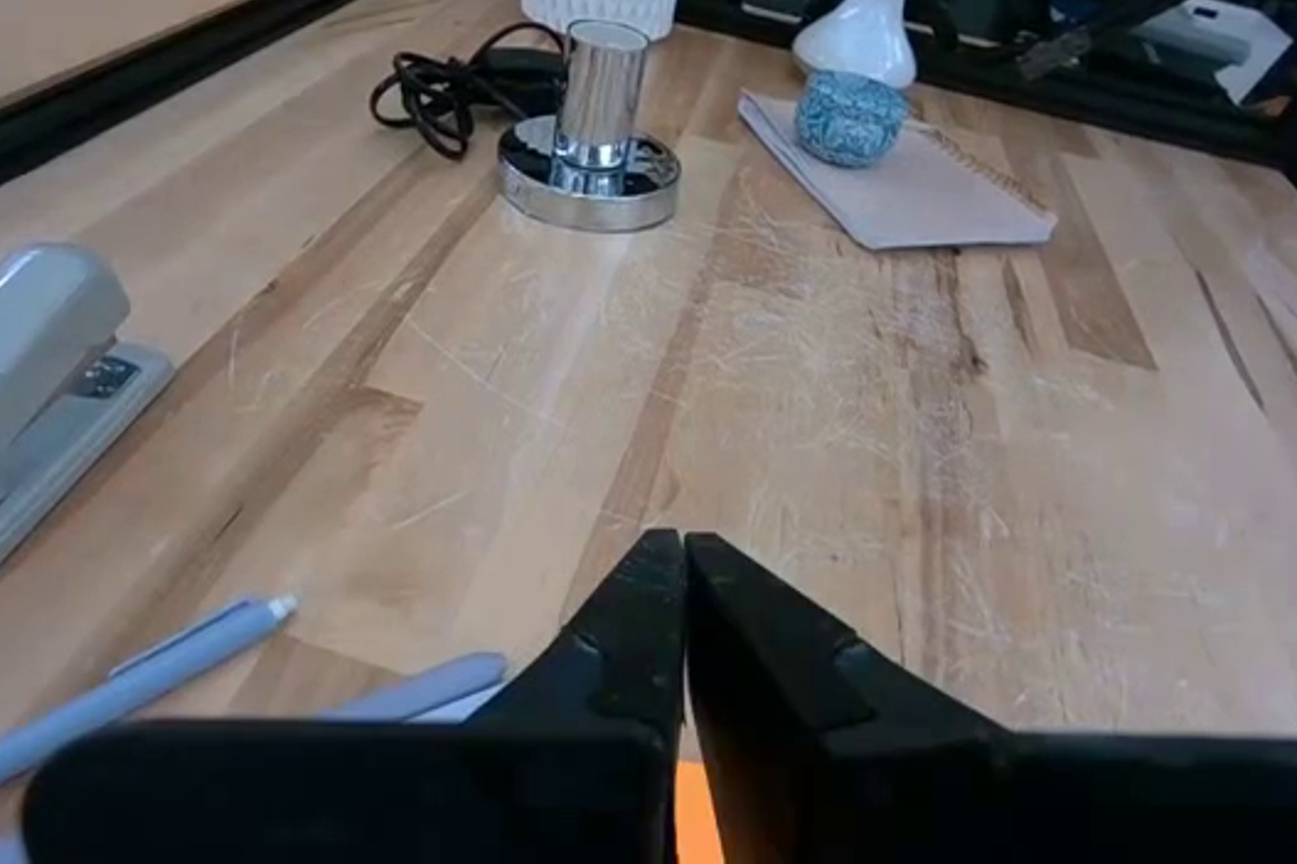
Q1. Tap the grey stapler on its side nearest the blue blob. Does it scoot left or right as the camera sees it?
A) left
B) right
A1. A

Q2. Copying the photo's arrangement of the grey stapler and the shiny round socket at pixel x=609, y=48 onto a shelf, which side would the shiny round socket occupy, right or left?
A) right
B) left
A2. A

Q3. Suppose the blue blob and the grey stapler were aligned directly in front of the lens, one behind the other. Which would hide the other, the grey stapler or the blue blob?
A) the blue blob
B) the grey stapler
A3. B

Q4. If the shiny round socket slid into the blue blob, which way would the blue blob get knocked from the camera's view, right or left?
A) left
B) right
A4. B

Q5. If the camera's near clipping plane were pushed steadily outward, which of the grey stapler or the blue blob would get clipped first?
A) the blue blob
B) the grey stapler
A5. B

